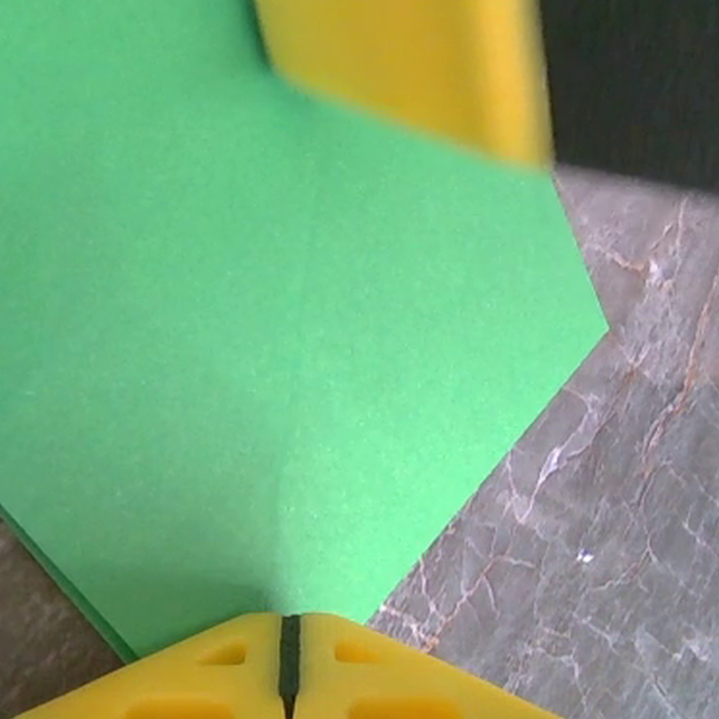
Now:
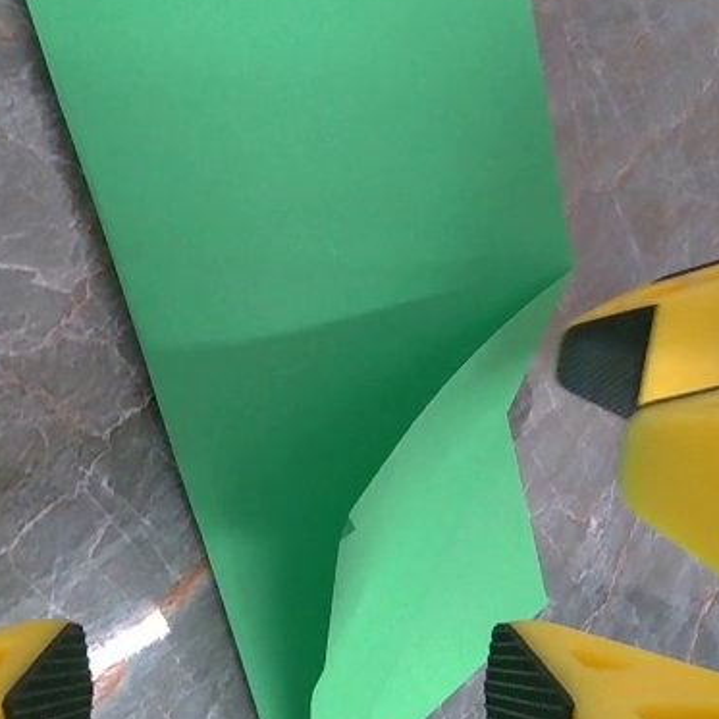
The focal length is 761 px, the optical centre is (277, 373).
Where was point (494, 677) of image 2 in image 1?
on the gripper
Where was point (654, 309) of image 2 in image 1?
moved
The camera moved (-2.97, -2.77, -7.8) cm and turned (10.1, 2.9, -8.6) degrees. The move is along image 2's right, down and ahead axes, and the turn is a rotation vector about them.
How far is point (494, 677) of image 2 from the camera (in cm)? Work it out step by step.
Match in image 1: it moves with the camera, so can't triangulate
Depth ≈ 9.0 cm
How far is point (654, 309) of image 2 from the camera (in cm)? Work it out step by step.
Match in image 1: it moved, so can't triangulate
Depth ≈ 17.5 cm
